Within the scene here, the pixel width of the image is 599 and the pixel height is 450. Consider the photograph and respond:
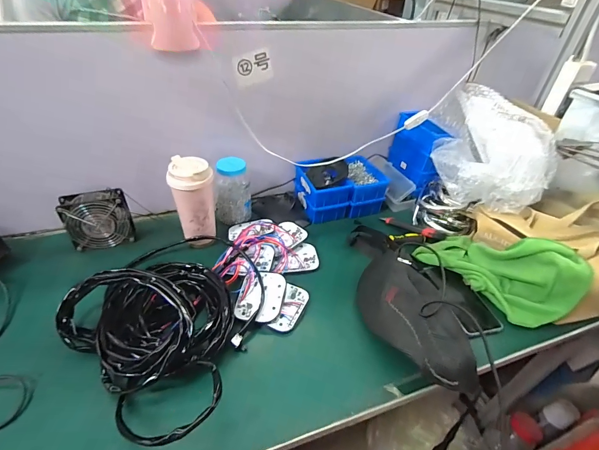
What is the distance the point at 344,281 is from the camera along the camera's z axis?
67.2cm

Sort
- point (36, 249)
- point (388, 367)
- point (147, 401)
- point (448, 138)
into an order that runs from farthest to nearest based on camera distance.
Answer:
1. point (448, 138)
2. point (36, 249)
3. point (388, 367)
4. point (147, 401)

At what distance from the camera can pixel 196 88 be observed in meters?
0.880

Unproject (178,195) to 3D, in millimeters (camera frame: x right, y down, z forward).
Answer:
(-241, -57, 655)

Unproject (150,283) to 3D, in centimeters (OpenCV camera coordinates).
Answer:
(-23.5, 9.2, 51.4)

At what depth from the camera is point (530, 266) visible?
0.616 metres

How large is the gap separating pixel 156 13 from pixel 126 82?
0.263 meters

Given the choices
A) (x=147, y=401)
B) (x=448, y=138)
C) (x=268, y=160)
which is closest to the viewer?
(x=147, y=401)

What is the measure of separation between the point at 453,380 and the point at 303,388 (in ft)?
0.796

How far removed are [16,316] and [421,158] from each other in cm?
93.6

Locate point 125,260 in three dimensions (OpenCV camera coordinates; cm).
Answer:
(-38.8, 7.9, 72.8)

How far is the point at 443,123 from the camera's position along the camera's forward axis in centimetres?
79.9

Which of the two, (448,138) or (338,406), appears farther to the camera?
(448,138)

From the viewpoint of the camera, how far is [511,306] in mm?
638

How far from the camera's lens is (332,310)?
2.028ft

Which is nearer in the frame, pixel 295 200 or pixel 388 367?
pixel 388 367

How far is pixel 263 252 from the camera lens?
0.708 meters

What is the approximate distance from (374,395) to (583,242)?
1.596 feet

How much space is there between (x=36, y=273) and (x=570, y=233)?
1.070m

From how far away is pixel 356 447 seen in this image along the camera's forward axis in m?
1.104

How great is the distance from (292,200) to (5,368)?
642 mm

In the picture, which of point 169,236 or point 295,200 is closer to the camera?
point 169,236

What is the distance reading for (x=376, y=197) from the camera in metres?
0.839
